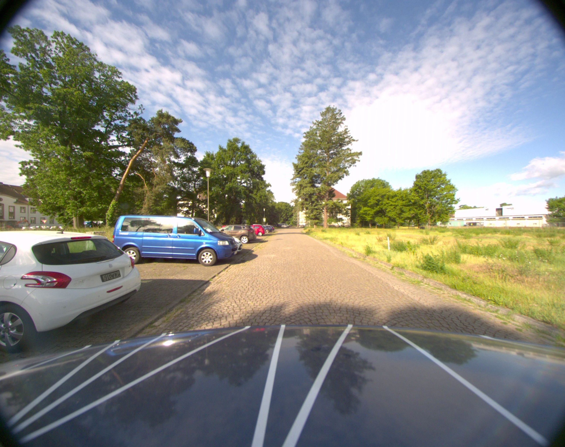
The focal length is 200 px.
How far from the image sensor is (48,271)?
8.86 ft

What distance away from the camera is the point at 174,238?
7.62 m

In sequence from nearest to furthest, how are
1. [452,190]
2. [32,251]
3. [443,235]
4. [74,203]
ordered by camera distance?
[32,251] → [443,235] → [74,203] → [452,190]

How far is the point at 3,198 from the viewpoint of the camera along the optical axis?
67.2 metres

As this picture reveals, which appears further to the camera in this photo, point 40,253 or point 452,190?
point 452,190

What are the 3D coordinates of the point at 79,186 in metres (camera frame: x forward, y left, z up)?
(27.31, 28.17, 5.37)

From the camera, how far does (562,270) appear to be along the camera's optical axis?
653cm

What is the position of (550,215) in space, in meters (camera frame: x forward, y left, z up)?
(79.74, -107.47, 3.95)

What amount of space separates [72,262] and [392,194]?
179 feet

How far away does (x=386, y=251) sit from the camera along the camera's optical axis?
979 cm

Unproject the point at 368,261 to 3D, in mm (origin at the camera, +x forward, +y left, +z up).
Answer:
(9050, -3881, -1637)

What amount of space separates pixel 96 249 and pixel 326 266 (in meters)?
6.64

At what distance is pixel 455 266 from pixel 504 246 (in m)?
7.02

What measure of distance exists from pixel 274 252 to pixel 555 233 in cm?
2884

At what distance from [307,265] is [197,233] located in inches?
174

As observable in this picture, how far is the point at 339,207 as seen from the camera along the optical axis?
44489mm

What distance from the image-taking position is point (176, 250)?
7.58 m

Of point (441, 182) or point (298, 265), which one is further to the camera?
point (441, 182)

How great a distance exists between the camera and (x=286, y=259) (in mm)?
9465

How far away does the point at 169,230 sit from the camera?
25.4 ft

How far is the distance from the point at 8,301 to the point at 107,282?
977 mm

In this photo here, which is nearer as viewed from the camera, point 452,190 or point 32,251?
point 32,251

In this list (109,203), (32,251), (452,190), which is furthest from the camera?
(452,190)
